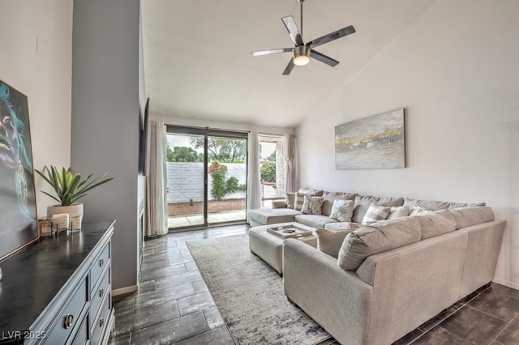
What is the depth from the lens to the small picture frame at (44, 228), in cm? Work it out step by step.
Edges: (45, 217), (44, 236)
Actual span parallel to the image plane ≈ 12.1 cm
Span in pixels = sqrt((45 - 44)^2 + (236 - 217)^2) = 19 px
Focal length ≈ 220 px
Distance from the camera = focal length * actual span / span in pixels = 220 * 12.1 / 19 = 140.1 cm
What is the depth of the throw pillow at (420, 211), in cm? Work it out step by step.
Edges: (409, 214), (432, 210)
Actual span parallel to the image plane ≈ 30.1 cm
Span in pixels = sqrt((432 - 409)^2 + (214 - 210)^2) = 23 px
Distance from the camera = focal length * actual span / span in pixels = 220 * 30.1 / 23 = 287.9 cm
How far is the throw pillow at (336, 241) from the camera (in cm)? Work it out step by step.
Edges: (315, 231), (352, 231)
Actual span parallel to the image plane ≈ 29.9 cm
Span in pixels = 352 - 315 = 37 px
Distance from the camera = focal length * actual span / span in pixels = 220 * 29.9 / 37 = 177.8 cm
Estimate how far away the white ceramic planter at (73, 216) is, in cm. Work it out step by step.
Edges: (46, 215), (83, 215)
Actual span parallel to the image plane ≈ 26.0 cm
Span in pixels = 83 - 46 = 37 px
Distance from the camera = focal length * actual span / span in pixels = 220 * 26.0 / 37 = 154.6 cm
